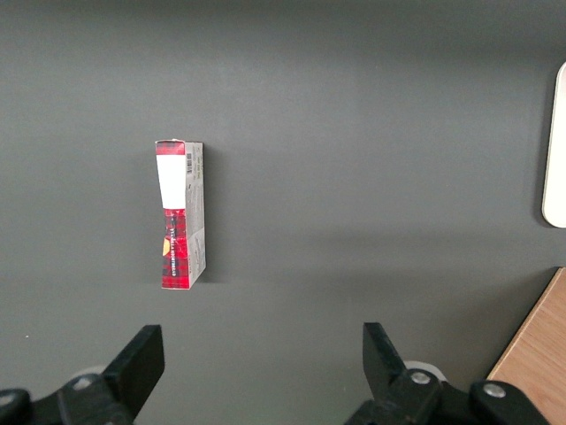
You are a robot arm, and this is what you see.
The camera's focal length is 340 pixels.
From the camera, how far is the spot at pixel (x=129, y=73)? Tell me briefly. 51.0 centimetres.
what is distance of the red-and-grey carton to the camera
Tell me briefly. Depth: 45.7 centimetres.
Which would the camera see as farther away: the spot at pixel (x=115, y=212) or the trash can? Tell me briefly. I'd need a view that shows the trash can, and this one doesn't.
